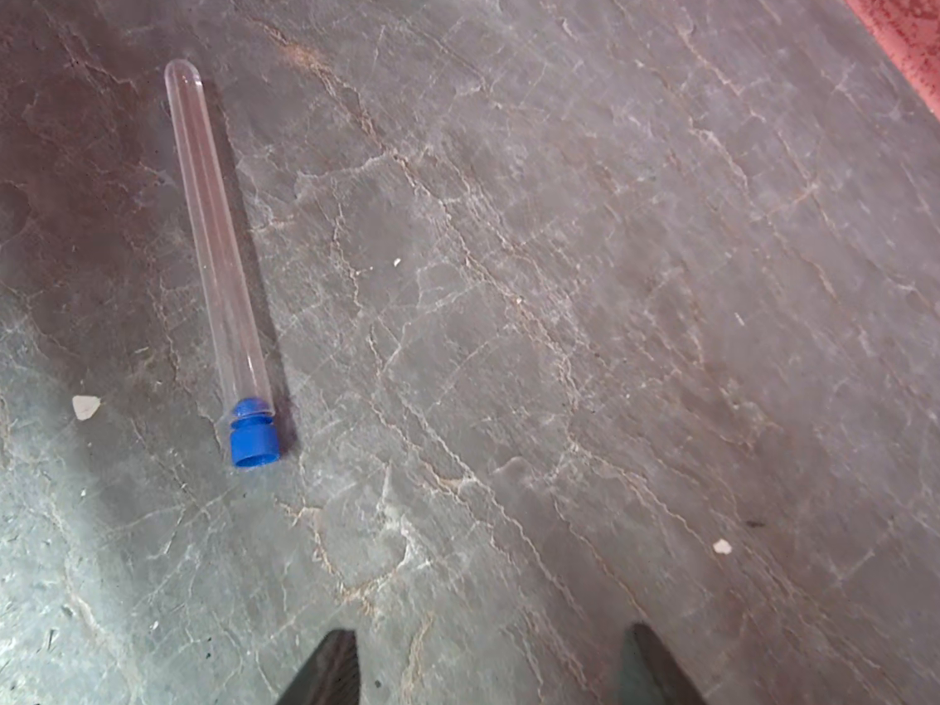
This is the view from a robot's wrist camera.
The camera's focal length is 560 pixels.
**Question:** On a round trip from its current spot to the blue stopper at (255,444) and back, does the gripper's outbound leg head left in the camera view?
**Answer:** Yes.

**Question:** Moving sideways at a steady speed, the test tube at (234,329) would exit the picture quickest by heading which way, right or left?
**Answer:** Left.

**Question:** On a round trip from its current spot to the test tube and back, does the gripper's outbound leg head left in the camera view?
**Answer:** Yes.

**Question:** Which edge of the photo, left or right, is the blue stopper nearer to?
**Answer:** Left.

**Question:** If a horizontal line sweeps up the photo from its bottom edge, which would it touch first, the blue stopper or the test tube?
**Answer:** The blue stopper.

